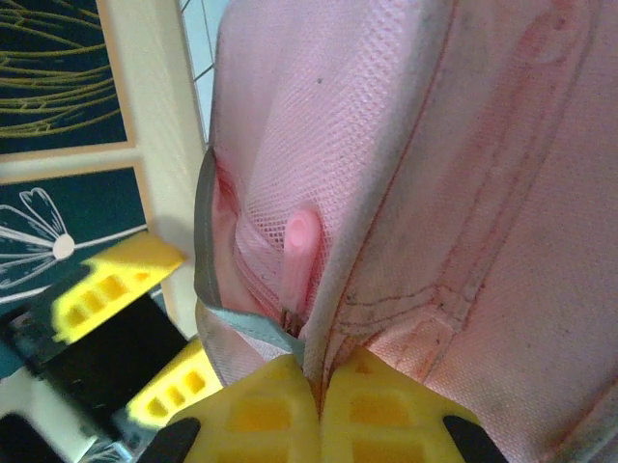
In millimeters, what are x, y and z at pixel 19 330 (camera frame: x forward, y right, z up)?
(178, -136, -45)

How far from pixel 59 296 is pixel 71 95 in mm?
566

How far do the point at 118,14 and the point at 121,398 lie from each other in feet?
2.126

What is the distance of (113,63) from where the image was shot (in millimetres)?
621

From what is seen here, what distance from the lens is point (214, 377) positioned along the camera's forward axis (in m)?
0.172

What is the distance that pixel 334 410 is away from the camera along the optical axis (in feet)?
0.211

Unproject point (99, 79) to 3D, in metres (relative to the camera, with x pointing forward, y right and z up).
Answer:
(0.616, -0.340, 0.255)

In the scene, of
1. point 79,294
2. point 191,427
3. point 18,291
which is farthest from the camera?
point 18,291

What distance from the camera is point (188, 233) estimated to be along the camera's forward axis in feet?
2.382

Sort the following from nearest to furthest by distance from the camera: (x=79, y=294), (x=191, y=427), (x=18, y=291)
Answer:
(x=191, y=427)
(x=79, y=294)
(x=18, y=291)

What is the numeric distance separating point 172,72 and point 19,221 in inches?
13.65

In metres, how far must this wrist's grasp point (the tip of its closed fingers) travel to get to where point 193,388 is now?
0.103

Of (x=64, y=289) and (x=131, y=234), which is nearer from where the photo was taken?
(x=64, y=289)

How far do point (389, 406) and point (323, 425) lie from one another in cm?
1.5

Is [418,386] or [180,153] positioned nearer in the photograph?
[418,386]

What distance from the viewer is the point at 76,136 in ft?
2.012

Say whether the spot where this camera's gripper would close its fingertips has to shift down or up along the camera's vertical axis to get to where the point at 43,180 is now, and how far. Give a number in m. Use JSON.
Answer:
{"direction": "up", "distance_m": 0.122}

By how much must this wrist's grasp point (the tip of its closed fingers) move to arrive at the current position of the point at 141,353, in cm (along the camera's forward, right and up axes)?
(11.8, -9.5, -3.1)

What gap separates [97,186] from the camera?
2.095 ft

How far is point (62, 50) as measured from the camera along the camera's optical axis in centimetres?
58.7

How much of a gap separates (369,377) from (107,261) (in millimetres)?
133

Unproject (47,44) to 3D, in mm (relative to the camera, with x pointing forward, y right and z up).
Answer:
(577, -399, 292)

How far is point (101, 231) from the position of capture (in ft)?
2.143

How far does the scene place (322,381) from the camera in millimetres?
75

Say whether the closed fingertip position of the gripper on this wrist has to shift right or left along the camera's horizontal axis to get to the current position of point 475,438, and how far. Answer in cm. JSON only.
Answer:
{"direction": "right", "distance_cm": 2.3}

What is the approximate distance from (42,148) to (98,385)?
1.829 ft

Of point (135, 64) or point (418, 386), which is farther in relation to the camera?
point (135, 64)
